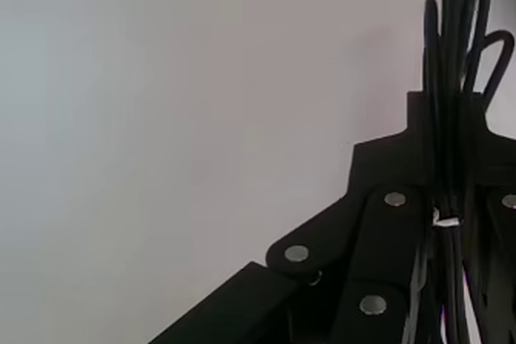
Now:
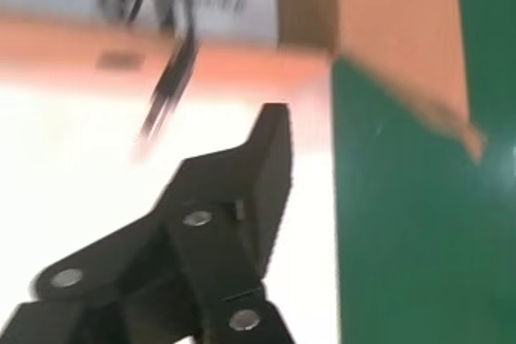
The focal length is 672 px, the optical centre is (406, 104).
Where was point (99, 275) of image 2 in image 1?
on the gripper
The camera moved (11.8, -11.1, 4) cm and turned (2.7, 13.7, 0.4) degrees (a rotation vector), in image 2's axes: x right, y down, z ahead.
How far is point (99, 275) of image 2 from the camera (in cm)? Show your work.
Same point in image 1: it moves with the camera, so can't triangulate
Depth ≈ 9.6 cm
